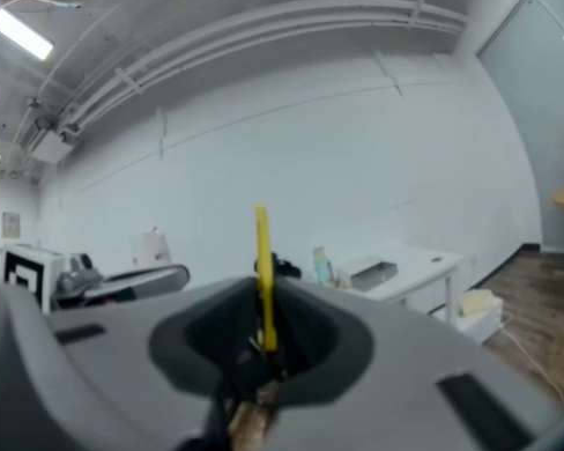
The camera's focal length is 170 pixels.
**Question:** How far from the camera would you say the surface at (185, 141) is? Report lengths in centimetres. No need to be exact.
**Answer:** Roughly 139 cm from the viewpoint.

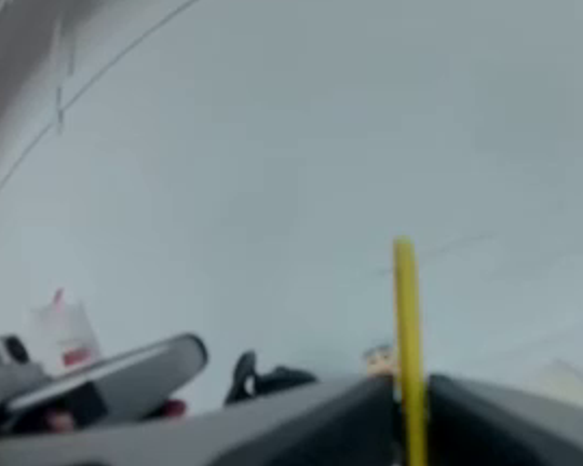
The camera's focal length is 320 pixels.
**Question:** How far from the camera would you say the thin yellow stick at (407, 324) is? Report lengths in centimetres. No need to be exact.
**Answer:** Roughly 11 cm from the viewpoint.

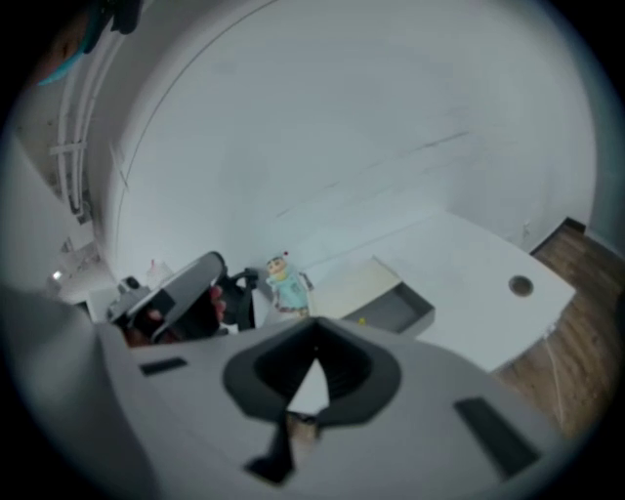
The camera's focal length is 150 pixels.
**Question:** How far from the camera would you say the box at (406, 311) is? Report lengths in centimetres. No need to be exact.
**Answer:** Roughly 30 cm from the viewpoint.

